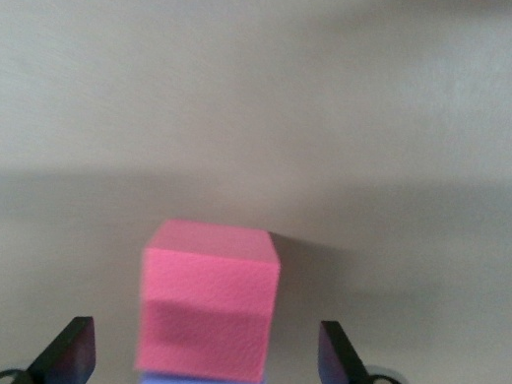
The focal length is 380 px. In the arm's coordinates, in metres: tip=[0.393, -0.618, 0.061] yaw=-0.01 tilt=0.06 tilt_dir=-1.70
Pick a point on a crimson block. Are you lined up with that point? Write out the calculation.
Crimson block: at (207, 299)
Where the gripper would land: (208, 333)
Offset right in the image: about 0.000 m
Offset up in the image: about 0.016 m
Image right, in the arm's axes = (cos(yaw), sin(yaw)) = (cos(-0.01), sin(-0.01)) = (1.000, -0.010)
Image up, in the arm's axes = (-sin(yaw), cos(yaw)) = (0.010, 1.000)
Move = offset right * image right + offset up * image up = 0.000 * (1.000, -0.010) + 0.016 * (0.010, 1.000) = (0.000, 0.016) m
New position = tip + move = (0.393, -0.618) + (0.000, 0.016) = (0.393, -0.602) m
Distance to move = sqrt(0.000^2 + 0.016^2) = 0.016 m
Lined up (within 0.02 m)? 0.016 < 0.02, so yes
